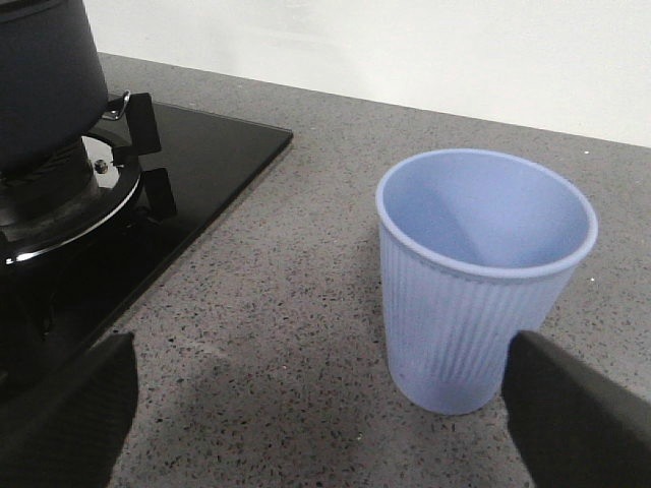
Among the pot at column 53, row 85 and the pale blue ribbed cup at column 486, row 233, the end effector's fingertips are closer to the pale blue ribbed cup.
